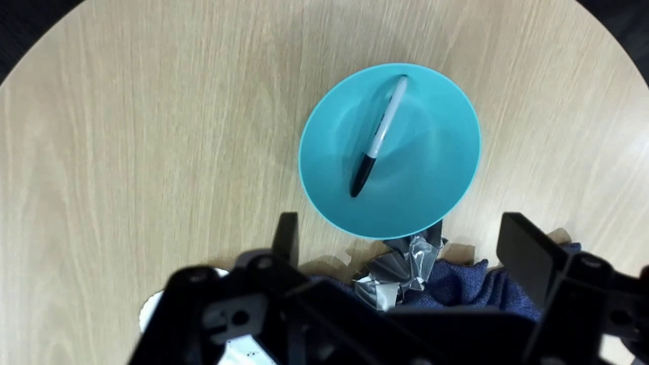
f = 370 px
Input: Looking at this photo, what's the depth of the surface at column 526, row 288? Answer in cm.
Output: ~13.7 cm
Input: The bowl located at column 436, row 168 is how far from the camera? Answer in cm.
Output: ~39.4 cm
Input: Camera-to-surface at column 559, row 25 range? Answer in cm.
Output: ~37.2 cm
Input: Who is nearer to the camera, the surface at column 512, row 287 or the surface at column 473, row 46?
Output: the surface at column 473, row 46
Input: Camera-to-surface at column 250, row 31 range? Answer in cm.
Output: ~34.7 cm
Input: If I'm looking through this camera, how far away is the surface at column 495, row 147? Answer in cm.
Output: ~41.3 cm
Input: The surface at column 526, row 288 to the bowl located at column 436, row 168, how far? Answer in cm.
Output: ~26.5 cm
